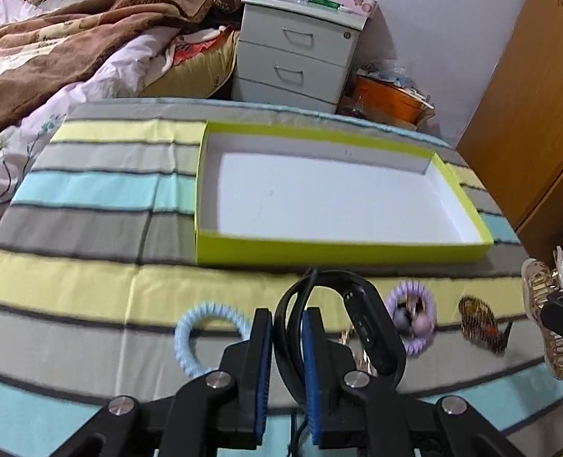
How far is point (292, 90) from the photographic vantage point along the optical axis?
40.49 inches

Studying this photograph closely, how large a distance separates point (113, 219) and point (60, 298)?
3.14 inches

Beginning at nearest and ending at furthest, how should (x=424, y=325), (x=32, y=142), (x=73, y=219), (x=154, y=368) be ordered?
(x=154, y=368), (x=424, y=325), (x=73, y=219), (x=32, y=142)

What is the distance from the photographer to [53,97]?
0.444 m

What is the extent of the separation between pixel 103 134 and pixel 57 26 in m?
0.935

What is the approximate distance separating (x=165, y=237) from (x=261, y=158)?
13.8 centimetres

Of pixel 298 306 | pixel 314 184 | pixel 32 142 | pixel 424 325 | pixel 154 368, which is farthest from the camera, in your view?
pixel 32 142

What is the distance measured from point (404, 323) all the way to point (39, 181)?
0.348m

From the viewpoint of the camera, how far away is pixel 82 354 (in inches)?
6.29

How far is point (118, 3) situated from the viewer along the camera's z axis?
2.752ft

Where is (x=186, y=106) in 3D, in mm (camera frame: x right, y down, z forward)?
(-123, -158, 378)

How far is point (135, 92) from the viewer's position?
59.9 cm

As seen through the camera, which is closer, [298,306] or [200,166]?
[298,306]

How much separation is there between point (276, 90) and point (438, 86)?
0.790m

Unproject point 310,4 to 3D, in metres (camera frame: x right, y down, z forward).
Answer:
(0.099, -0.787, 0.914)

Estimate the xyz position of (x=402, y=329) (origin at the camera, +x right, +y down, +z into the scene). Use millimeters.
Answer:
(86, 71, 207)

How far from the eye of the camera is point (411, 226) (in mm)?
302

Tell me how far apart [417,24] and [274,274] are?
55.13 inches

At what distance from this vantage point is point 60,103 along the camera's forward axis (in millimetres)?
435

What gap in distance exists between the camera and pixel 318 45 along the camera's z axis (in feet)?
2.929

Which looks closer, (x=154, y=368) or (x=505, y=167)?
(x=154, y=368)

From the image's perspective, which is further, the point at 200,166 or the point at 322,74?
the point at 322,74

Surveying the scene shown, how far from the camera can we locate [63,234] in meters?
0.214
